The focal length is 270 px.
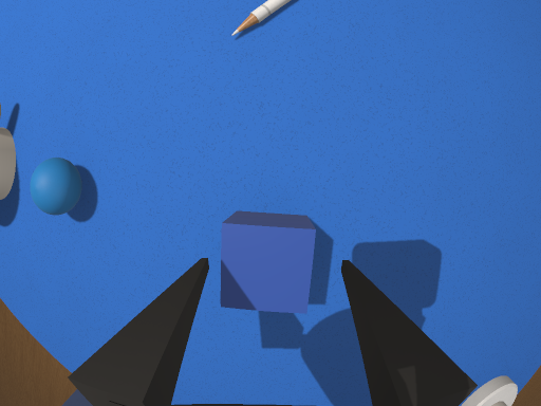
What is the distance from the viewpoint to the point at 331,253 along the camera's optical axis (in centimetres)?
17.4

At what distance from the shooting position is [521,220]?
0.165 meters

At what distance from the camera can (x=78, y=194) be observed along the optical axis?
0.162m

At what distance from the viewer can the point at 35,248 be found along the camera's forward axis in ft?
0.609

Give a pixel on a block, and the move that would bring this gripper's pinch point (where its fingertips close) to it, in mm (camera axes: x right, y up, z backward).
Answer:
(266,261), offset (-4, -1, -10)

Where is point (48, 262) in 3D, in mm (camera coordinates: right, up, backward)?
(-206, -55, -186)

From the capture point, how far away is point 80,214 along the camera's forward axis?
179 mm

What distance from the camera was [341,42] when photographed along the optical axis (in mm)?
159

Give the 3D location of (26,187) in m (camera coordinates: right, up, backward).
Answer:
(-0.228, 0.014, -0.180)

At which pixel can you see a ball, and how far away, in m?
(55, 186), 0.141 m

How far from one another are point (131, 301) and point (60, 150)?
0.454ft

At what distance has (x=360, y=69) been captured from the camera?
161mm

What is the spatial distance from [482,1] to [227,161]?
0.914 ft

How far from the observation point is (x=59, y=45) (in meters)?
0.165

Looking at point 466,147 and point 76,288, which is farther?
point 76,288

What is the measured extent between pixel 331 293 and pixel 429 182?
104 millimetres

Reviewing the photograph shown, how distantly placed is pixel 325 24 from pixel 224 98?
3.53 inches
